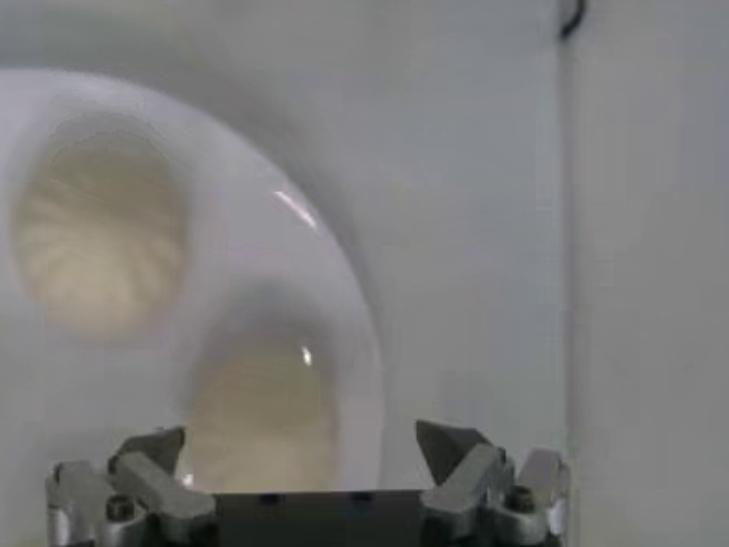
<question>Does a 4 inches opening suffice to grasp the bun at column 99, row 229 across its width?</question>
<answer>yes</answer>
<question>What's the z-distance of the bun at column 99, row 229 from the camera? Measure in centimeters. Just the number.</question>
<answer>29.8</answer>
